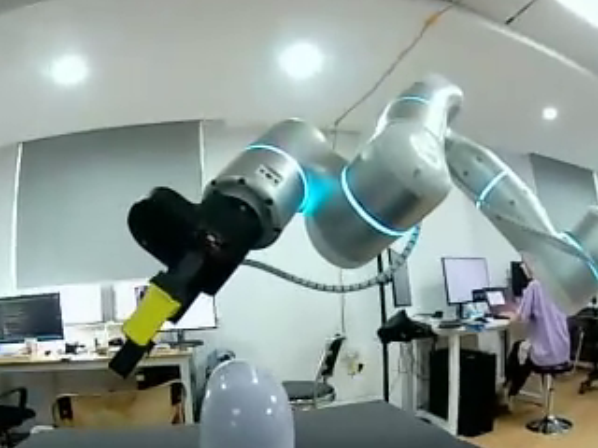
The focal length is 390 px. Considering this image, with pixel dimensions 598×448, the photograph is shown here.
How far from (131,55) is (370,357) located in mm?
2781

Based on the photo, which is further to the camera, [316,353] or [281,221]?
[316,353]

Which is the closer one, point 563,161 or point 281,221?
point 281,221

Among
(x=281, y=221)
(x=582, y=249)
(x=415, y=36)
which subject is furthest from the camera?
(x=415, y=36)

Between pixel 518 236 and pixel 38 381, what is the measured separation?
9.763 ft

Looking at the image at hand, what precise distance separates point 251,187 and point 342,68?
8.021 ft

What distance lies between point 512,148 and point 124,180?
12.563 ft

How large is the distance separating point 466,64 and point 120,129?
2.674 m

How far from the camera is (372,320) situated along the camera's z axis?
3.059 metres

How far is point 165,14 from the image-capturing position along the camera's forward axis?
181.3cm

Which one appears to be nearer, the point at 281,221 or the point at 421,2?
the point at 281,221

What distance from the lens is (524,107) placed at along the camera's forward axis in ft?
9.533

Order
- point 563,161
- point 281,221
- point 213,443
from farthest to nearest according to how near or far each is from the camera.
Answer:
point 563,161
point 281,221
point 213,443

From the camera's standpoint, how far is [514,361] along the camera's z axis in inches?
92.06

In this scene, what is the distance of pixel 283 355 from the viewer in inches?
111.39

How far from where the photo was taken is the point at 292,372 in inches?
110.77

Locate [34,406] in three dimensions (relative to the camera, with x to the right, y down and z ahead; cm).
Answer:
(-192.1, 124.5, 215.6)

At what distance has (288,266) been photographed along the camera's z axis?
3012 mm

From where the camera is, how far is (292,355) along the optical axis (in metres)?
2.845

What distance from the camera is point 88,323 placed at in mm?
2593

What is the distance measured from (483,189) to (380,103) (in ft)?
8.576

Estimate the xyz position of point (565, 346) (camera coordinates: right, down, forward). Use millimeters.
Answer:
(1776, 663, 2062)

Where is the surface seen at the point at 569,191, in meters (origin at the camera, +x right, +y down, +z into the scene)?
(3.261, -0.596, 3.961)
